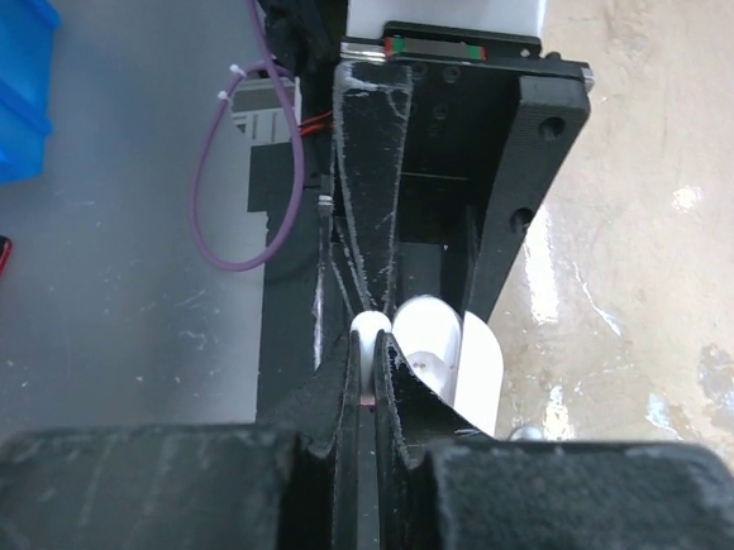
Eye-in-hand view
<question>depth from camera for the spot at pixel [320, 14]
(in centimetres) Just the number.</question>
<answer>25.5</answer>
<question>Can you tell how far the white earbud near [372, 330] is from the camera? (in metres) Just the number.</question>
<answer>0.141</answer>
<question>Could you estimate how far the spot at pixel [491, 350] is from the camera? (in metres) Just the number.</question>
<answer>0.155</answer>
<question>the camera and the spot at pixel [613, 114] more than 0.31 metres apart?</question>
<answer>Yes.</answer>
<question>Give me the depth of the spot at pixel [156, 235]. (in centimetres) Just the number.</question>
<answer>44.4</answer>
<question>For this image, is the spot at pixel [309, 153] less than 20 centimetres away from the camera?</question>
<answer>No.</answer>
